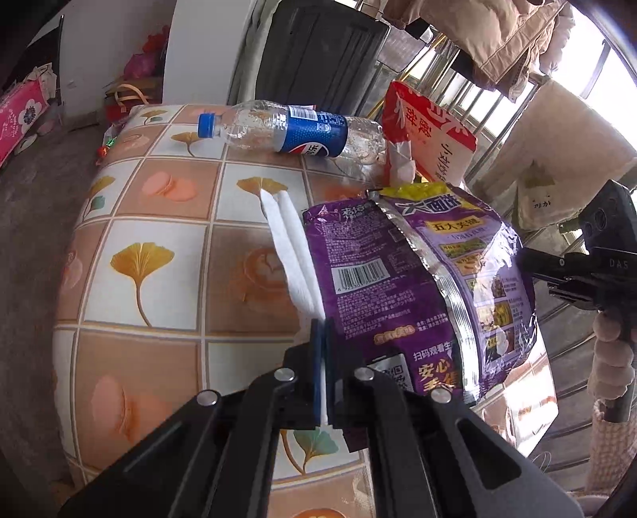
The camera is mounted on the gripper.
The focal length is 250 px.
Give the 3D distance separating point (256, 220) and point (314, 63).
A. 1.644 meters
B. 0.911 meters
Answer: B
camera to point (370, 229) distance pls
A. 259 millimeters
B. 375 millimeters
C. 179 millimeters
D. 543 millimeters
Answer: C
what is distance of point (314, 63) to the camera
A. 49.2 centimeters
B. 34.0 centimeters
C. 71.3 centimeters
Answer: C
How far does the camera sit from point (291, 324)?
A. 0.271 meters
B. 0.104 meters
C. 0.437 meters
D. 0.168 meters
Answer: D
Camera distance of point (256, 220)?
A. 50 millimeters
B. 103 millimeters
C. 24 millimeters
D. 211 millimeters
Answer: D
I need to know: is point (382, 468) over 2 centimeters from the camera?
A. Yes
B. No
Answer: A
